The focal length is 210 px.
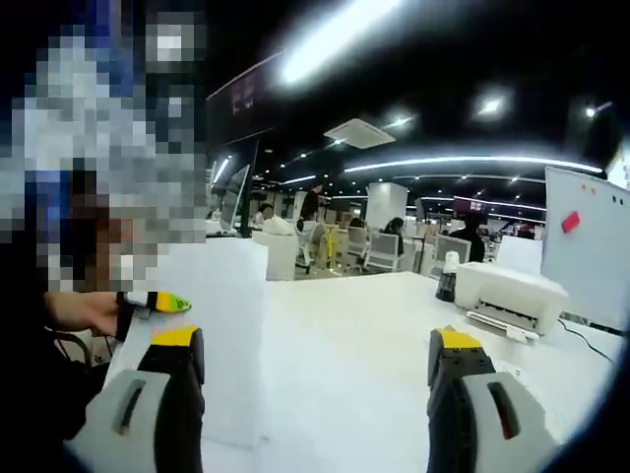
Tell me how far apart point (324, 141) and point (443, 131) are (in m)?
2.35

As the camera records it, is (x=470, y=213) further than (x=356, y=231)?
No

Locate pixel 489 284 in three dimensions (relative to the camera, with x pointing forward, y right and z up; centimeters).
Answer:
(45.2, 52.4, -13.7)

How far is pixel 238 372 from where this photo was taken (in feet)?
0.77

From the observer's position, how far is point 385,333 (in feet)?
1.31

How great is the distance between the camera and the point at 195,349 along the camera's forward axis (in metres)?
0.08

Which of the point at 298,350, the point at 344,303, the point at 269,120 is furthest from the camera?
the point at 269,120

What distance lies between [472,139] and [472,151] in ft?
1.47

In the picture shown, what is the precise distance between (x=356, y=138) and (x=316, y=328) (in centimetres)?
350.7

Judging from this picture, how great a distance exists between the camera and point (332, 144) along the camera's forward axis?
12.949 feet

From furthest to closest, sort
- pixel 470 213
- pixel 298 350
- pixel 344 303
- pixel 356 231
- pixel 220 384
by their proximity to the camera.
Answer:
1. pixel 356 231
2. pixel 470 213
3. pixel 344 303
4. pixel 298 350
5. pixel 220 384

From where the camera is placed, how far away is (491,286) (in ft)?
1.47

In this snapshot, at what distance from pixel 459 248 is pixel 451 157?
2736 mm

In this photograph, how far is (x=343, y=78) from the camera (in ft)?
6.45

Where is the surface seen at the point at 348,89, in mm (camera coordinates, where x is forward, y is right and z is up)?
(2183, 430, 1969)

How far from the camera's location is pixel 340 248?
4435 millimetres

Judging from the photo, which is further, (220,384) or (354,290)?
(354,290)

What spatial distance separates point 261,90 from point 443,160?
4147 mm

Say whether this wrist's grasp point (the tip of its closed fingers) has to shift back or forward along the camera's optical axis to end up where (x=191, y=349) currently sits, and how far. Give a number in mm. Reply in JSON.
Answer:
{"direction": "back", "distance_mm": 53}

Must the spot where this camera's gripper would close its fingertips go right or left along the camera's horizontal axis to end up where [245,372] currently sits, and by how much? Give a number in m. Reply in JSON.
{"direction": "left", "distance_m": 0.112}

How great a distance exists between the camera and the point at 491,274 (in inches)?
17.30

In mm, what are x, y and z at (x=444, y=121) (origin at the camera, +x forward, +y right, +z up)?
(2298, 1921, 1759)

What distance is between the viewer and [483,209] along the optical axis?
2.23 meters

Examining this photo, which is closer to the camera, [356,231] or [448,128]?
[448,128]

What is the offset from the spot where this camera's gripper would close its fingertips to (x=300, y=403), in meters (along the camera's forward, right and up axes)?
(0.070, -0.031, -0.149)

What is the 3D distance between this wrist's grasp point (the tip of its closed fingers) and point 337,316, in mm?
369

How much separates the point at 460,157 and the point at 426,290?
3819mm
